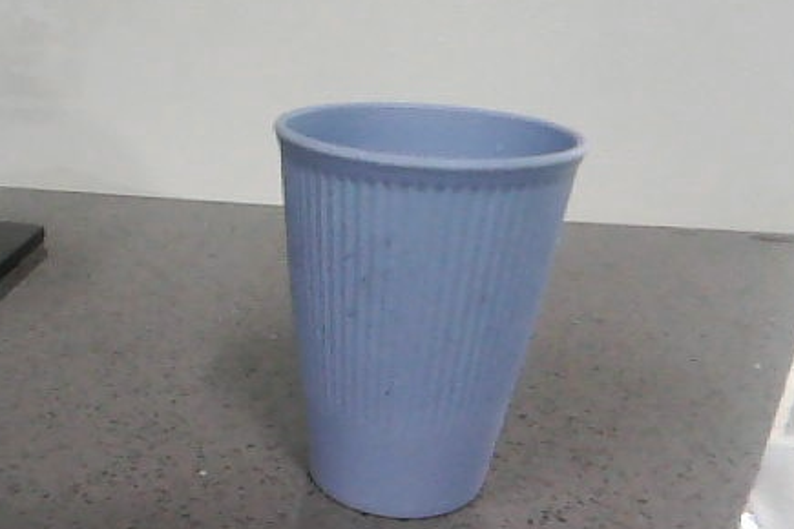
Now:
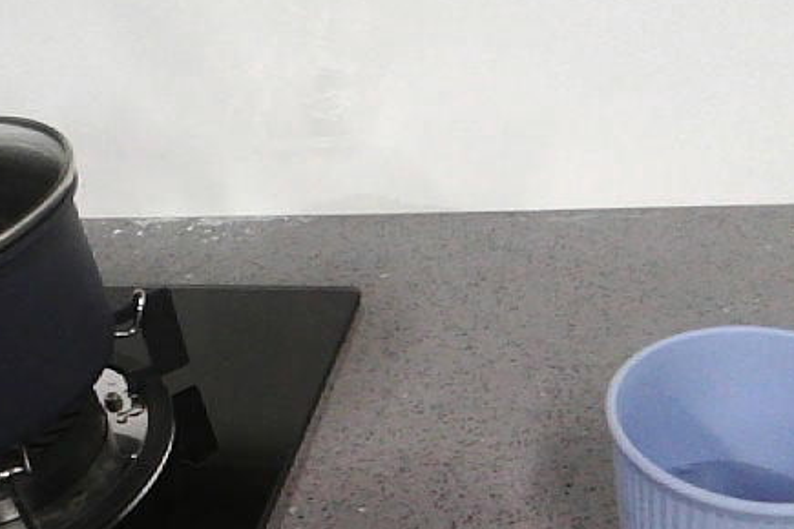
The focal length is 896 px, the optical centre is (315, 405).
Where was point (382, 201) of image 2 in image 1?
[85, 177]
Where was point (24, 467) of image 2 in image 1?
out of view
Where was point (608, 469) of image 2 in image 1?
[295, 362]
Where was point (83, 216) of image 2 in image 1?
out of view
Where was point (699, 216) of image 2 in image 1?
hidden
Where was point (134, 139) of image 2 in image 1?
out of view
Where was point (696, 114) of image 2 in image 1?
hidden
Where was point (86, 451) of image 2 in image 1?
out of view
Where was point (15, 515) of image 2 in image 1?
out of view
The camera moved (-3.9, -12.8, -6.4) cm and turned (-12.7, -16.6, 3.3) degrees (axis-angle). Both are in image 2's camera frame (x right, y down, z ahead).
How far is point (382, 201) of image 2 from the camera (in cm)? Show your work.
Same point in image 1: (85, 177)
Lens distortion: small
With the camera's turn undone = (85, 177) rotated by (12.7, 16.6, -3.3) degrees = (323, -32)
Parallax in y = -32 − 201 = -233 px
Pixels from centre = -32 − 405 = -437 px
Depth = (focal length × move down − pixels from centre × move ahead) / parallax = (896 × (-12.8) − (-437) × (-6.4)) / (-233) = (-11468.8 − 2796.8) / (-233) = -14265.6 / (-233) = 61.2 cm
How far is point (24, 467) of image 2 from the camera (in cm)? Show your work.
Same point in image 1: out of view, so can't triangulate
Depth ≈ 37.7 cm
